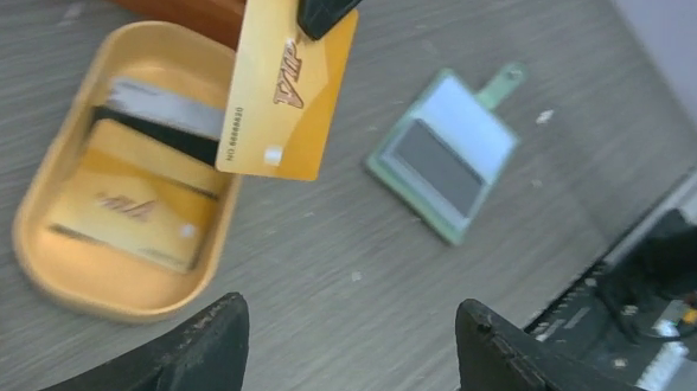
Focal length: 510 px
Q1. Suppose you drive the end effector forward by 5 centimetres. Would you still come up short of the thin pale card located at column 289, row 65? (Y/N)
A1. Y

Q2. How far do I shift left or right to line up with the thin pale card located at column 289, row 65?
A2. 2.8 centimetres to the left, more or less.

